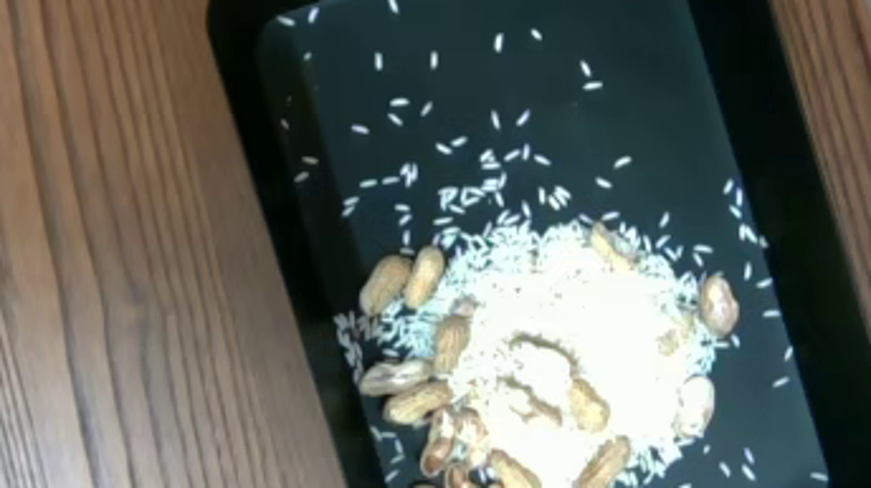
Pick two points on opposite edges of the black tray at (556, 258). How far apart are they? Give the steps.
Actual span ~ 19.4 cm
Edges: (302, 334), (818, 180)
Span in pixels = sqrt((818 - 302)**2 + (334 - 180)**2) = 538 px
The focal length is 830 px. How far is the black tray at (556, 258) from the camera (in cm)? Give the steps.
Distance = focal length * actual span / span in pixels = 830 * 19.4 / 538 = 29.9 cm
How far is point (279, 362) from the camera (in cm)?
33.2
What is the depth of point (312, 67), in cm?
32.6
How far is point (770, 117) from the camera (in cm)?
29.4
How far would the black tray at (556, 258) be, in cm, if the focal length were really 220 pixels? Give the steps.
Distance = focal length * actual span / span in pixels = 220 * 19.4 / 538 = 7.9 cm
